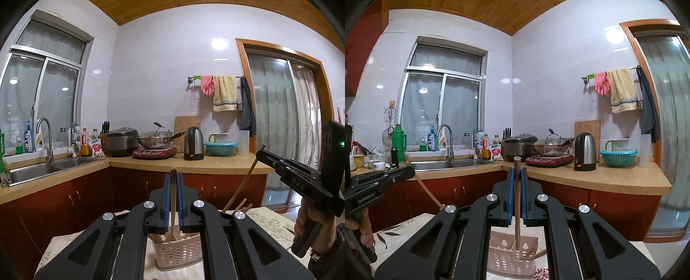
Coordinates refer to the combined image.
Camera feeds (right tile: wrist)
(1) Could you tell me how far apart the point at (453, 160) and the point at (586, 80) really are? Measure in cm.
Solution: 148.9 centimeters
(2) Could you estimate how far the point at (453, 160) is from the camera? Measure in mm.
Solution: 1211 millimeters
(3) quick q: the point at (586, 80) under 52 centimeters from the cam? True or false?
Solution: false
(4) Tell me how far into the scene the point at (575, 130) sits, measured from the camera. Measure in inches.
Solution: 45.4 inches
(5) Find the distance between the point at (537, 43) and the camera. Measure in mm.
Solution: 1487 millimeters
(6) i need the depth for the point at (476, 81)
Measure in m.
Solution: 1.723 meters
